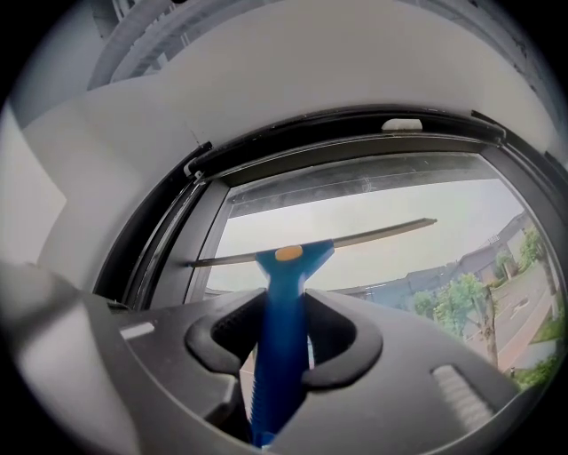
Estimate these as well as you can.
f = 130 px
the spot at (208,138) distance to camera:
31 cm
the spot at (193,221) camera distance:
21 cm
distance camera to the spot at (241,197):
30 cm
